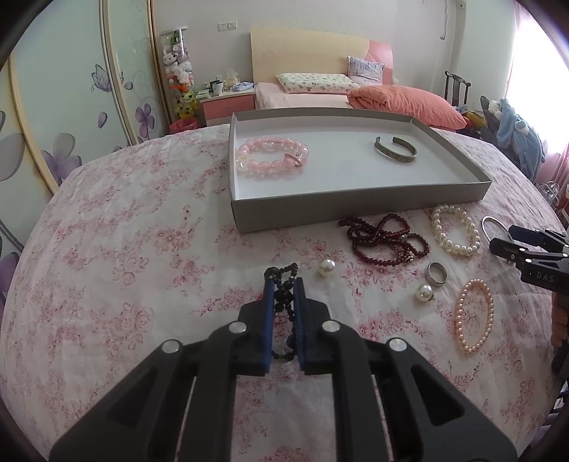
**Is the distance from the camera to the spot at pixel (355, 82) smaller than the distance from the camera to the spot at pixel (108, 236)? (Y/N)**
N.

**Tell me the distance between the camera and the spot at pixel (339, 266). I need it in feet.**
0.5 feet.

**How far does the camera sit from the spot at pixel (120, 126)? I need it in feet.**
3.1 feet.

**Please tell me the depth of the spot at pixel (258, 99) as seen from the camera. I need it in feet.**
4.9 feet.

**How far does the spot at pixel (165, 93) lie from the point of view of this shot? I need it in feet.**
5.0 feet.

